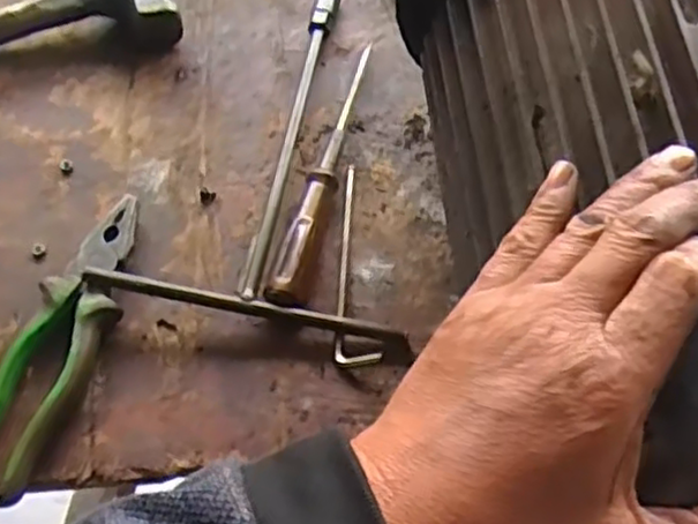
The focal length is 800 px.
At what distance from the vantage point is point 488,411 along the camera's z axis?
0.856ft

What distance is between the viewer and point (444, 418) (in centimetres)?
26.9

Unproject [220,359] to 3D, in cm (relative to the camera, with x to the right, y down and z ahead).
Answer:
(-7.7, 5.9, 48.3)

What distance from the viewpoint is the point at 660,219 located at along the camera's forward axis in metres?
0.276

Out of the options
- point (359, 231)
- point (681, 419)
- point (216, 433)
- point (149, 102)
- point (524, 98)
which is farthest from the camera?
point (149, 102)

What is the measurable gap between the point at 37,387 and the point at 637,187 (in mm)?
353

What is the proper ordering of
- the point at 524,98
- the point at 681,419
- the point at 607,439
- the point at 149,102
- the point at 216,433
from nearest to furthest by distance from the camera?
the point at 607,439, the point at 681,419, the point at 524,98, the point at 216,433, the point at 149,102

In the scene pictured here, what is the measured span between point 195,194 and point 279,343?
0.422 feet

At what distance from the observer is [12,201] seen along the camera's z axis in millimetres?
542

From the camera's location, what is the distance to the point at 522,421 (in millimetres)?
255

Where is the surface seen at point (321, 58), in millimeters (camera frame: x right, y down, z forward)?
(-21, -157, 616)

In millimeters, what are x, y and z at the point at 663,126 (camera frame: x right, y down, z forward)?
(134, -58, 339)

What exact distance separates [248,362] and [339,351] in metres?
0.055

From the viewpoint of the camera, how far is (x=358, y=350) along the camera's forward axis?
1.590 ft

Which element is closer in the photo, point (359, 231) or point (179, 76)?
point (359, 231)

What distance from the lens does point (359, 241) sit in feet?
1.734

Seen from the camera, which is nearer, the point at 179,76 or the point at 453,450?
the point at 453,450

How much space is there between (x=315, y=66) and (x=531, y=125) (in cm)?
27.8

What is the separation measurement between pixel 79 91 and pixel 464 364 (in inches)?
17.06

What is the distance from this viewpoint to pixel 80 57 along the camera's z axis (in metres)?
0.614

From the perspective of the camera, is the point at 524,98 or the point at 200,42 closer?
the point at 524,98

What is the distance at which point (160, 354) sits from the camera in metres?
0.484

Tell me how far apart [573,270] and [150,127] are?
0.382 metres
